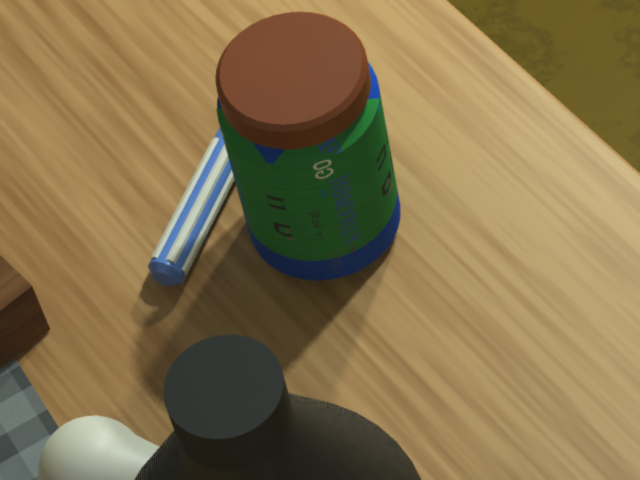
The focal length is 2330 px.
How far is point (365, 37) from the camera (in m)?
1.037
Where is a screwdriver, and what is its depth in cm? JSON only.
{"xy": [193, 216], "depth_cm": 97.2}
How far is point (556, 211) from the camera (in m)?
0.969
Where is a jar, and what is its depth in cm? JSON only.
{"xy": [308, 145], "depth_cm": 88.8}
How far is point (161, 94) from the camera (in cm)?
103.4
